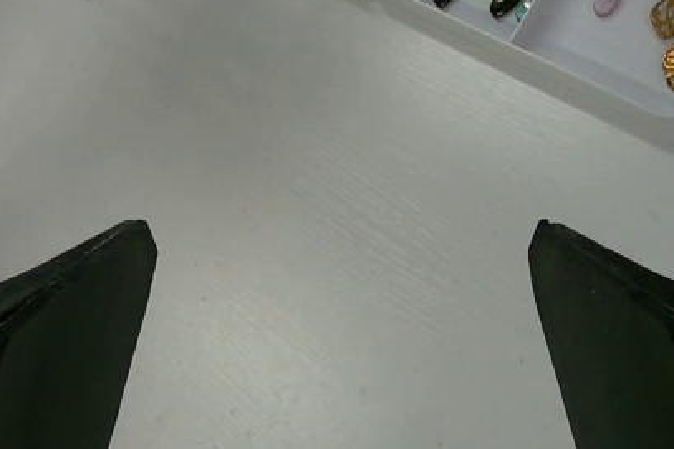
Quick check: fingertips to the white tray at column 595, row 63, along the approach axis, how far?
Looks like 20.7cm.

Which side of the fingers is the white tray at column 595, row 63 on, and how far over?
Around 15.1cm to the right.

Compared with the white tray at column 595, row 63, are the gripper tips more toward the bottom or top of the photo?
The gripper tips are nearer the bottom of the photo than the white tray at column 595, row 63.

